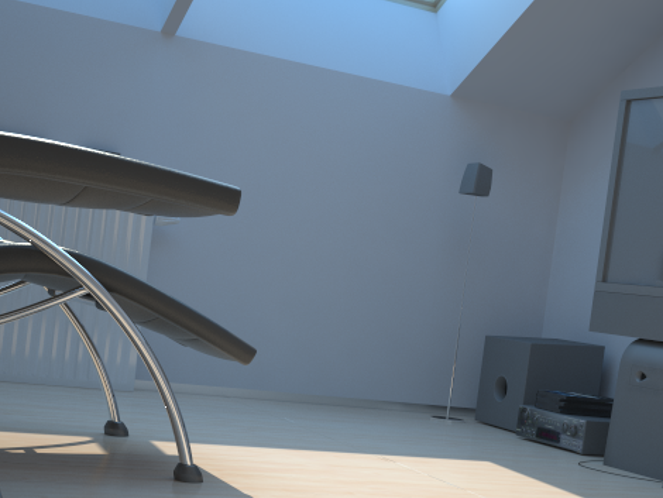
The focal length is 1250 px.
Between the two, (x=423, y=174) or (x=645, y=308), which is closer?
(x=645, y=308)

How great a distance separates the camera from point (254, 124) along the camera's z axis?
5.58 metres

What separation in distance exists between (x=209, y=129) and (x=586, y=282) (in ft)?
6.21

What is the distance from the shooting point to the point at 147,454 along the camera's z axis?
11.6 feet

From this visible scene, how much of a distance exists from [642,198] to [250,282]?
180 cm

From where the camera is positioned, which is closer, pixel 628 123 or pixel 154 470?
pixel 154 470

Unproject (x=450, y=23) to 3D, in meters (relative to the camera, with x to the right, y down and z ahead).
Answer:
(0.57, -1.07, 6.04)

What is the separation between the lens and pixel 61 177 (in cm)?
214

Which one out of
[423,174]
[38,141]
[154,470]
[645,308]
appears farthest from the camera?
[423,174]

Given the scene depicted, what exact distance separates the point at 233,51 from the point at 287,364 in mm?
1386

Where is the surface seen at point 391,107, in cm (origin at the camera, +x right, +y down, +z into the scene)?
(28, -64, 583)

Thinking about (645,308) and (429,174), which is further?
(429,174)

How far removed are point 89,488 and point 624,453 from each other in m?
2.32

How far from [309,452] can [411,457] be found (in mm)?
376

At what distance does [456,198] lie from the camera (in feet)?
19.6

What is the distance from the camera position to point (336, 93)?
5724mm

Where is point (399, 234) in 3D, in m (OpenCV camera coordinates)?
(0.32, -0.06, 5.86)

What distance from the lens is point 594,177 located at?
5.96 meters

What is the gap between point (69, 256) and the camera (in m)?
3.06

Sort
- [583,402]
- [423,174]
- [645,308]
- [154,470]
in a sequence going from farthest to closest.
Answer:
[423,174] → [583,402] → [645,308] → [154,470]

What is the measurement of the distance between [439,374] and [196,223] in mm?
1384

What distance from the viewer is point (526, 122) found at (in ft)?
20.1

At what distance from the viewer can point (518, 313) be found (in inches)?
241
